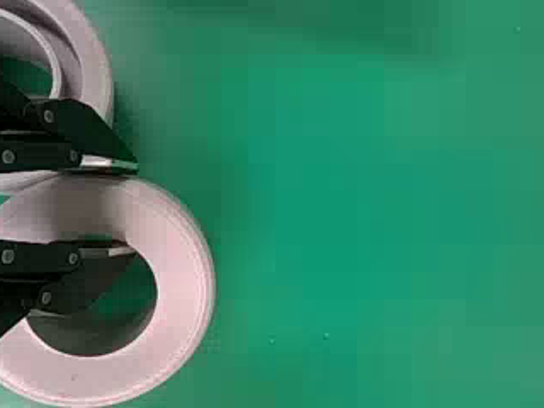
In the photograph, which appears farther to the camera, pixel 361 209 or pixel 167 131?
pixel 361 209

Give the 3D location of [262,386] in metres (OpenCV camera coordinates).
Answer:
(-0.006, 0.127, 0.253)

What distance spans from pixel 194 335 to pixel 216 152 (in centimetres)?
13.1

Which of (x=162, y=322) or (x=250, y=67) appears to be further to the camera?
(x=250, y=67)

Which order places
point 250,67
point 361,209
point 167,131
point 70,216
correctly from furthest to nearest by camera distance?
point 361,209, point 250,67, point 167,131, point 70,216

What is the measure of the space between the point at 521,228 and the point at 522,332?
106 mm

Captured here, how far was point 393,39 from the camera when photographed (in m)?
0.312

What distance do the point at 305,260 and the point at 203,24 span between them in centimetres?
17.9

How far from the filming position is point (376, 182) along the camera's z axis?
0.298 m

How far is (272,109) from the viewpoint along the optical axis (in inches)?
10.48

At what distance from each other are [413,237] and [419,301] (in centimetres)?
5.6

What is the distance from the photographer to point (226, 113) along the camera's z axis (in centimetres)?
25.3

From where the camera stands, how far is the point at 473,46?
34.9cm

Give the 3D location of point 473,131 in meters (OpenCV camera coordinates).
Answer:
(0.193, -0.069, 0.345)

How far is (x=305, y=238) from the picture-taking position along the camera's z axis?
0.271 m

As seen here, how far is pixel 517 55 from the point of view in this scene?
37.5 cm

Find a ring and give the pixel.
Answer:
[92,58]

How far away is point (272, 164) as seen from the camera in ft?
0.867
